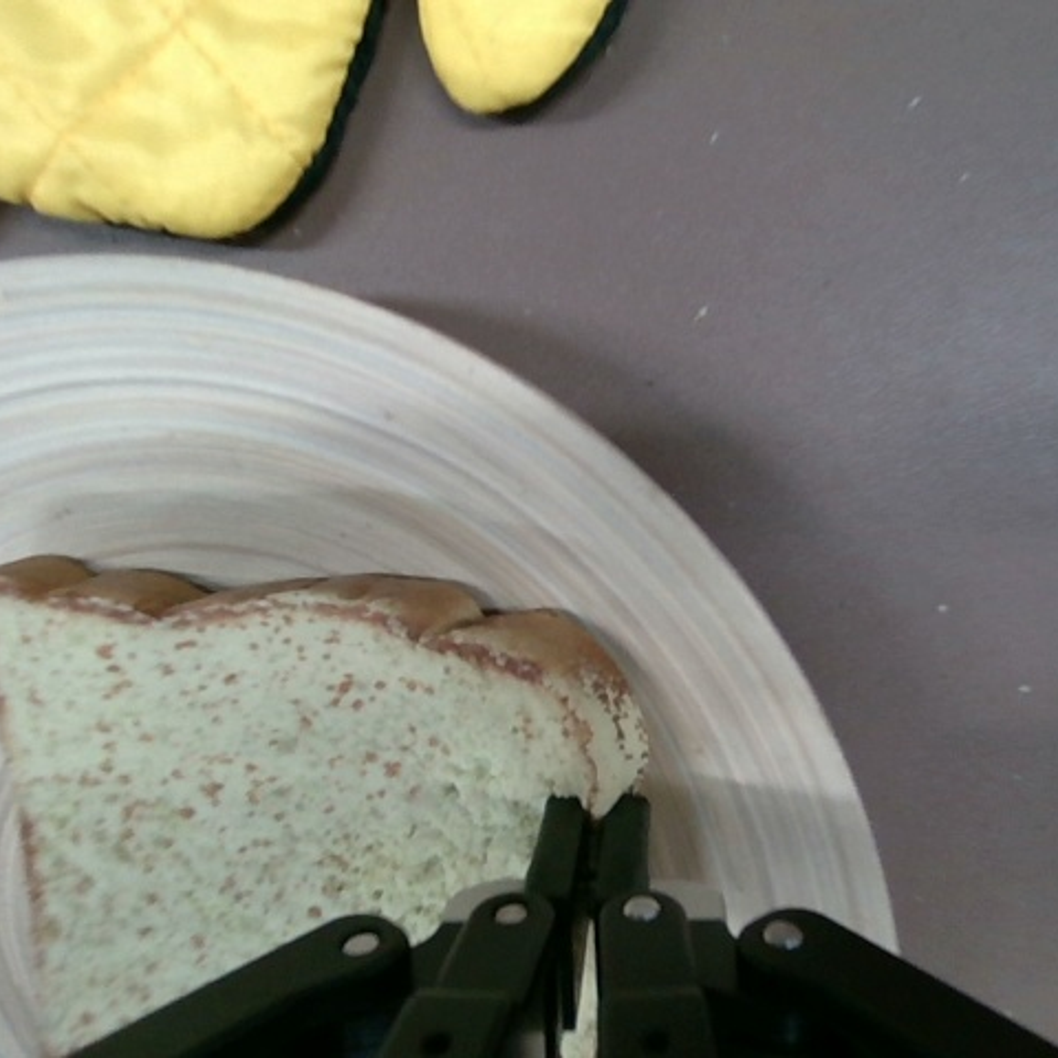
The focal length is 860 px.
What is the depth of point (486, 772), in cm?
14.8
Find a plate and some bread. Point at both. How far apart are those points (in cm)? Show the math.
Plate: pixel (223, 424), depth ≈ 16.1 cm
Bread: pixel (247, 765), depth ≈ 15.0 cm
Difference in the image plane ≈ 6.3 cm
Depth difference = 16.1 - 15.0 = 1.1 cm
Distance = √(difference in the image plane² + depth difference²) = √(6.3² + 1.1²) = 6.4 cm
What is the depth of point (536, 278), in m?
0.187
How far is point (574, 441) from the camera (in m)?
0.155
